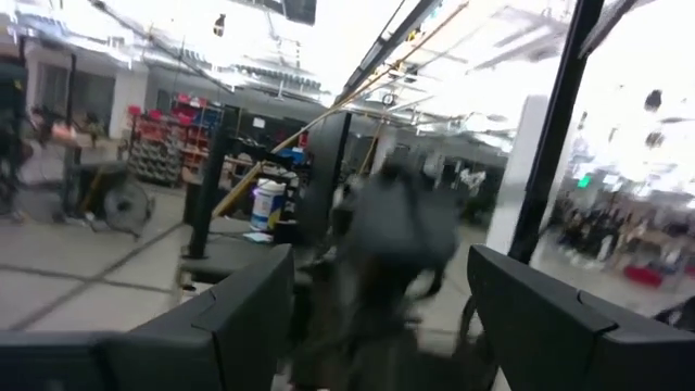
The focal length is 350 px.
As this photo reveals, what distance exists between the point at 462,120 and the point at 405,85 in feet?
2.820

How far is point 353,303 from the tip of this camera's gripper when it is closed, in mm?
103

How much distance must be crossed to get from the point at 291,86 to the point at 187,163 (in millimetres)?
1730

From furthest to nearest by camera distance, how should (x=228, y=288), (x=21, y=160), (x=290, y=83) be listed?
(x=290, y=83), (x=21, y=160), (x=228, y=288)

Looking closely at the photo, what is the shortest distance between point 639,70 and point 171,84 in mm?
5285

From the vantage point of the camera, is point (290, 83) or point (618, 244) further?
point (290, 83)

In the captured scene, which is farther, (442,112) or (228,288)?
(442,112)

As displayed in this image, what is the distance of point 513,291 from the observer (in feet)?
0.266

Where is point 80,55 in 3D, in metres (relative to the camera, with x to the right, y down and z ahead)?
(-3.228, -1.710, 4.163)

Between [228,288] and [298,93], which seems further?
[298,93]

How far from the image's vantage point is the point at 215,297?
0.071 metres

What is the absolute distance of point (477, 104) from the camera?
431.9 cm

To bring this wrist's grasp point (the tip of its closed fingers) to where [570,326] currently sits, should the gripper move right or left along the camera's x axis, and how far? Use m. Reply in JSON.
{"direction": "right", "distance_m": 0.030}

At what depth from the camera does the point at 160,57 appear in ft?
14.585

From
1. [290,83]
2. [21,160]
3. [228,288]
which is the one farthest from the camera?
[290,83]

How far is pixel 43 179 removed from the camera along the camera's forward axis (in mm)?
3593

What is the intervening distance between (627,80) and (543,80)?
2.628 ft

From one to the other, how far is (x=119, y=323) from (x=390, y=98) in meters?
3.803

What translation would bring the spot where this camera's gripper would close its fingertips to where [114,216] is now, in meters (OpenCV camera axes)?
(-2.531, 0.173, 3.616)

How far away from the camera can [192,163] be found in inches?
184.04

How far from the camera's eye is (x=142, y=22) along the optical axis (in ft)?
12.913

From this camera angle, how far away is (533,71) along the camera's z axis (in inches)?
151.53

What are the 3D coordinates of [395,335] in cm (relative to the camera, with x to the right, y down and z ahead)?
(2.7, 8.1, 20.9)

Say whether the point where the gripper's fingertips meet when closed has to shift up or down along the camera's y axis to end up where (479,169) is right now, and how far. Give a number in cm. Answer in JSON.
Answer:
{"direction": "up", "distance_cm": 37.9}

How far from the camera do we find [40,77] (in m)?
3.831

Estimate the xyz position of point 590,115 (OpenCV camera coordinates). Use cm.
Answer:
(264.6, -91.7, 384.1)

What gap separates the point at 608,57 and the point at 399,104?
2.268 metres
